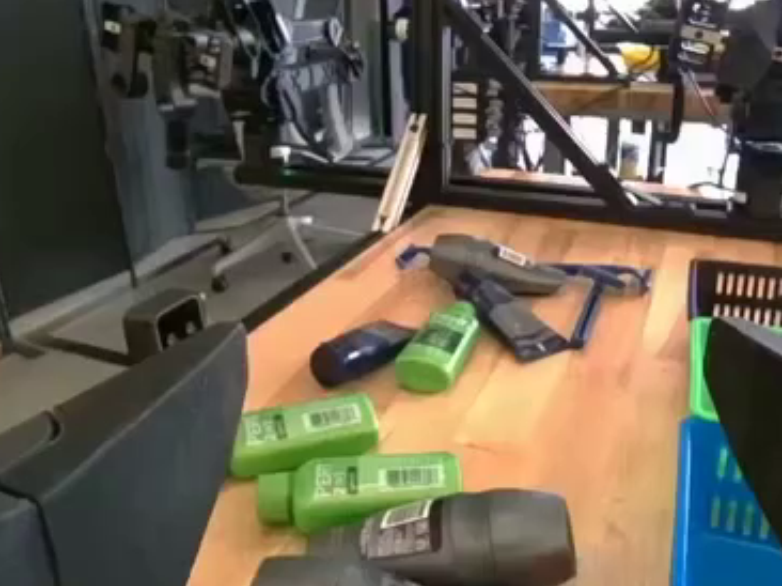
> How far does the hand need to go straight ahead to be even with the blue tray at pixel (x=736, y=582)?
That'd be 13 cm.
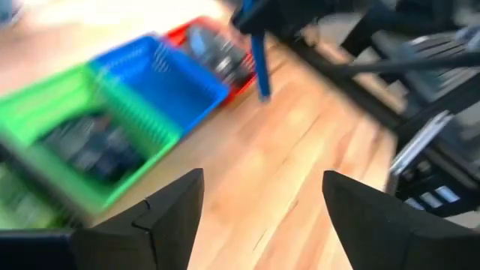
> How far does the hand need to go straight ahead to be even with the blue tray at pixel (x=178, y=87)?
That'd be 29 cm.
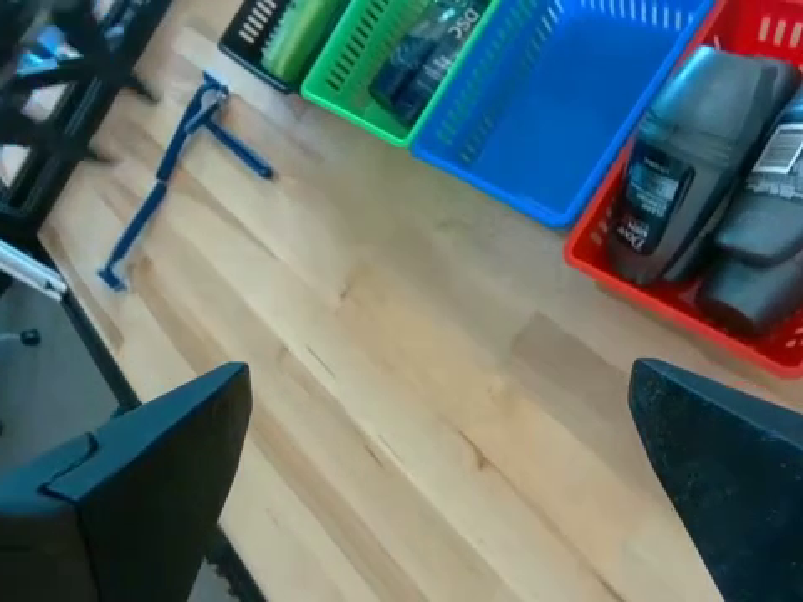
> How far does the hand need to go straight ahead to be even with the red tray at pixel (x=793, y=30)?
That'd be 18 cm.
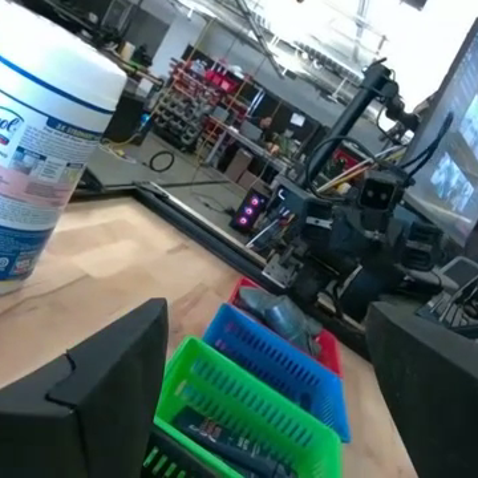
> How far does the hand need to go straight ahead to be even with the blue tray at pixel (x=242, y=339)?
That'd be 26 cm.
